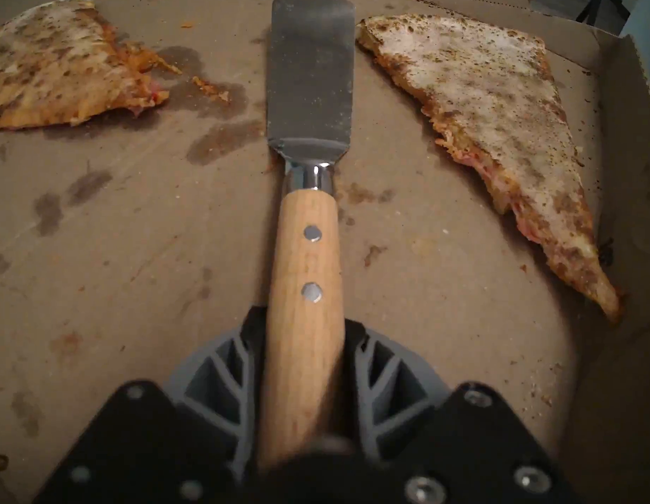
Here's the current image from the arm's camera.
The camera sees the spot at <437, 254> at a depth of 13.4cm.
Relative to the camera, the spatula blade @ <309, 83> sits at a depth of 15.9cm.
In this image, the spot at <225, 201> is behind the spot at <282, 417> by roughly 4.4cm.
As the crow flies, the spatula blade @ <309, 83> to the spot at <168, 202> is 8.7cm.
